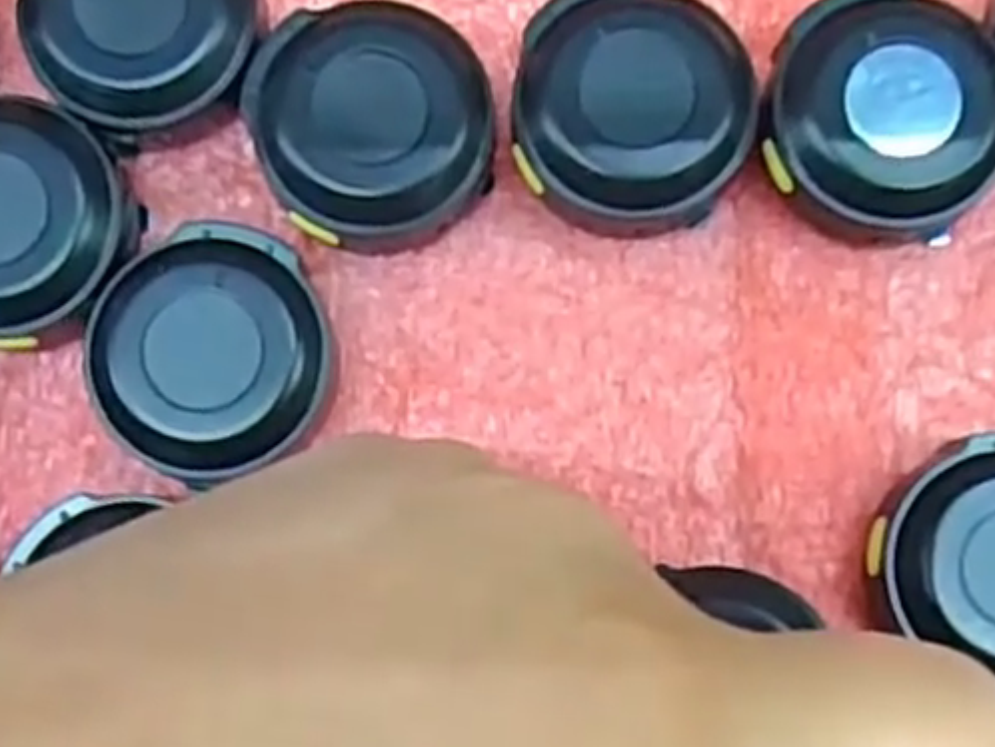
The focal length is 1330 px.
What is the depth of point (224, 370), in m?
0.15
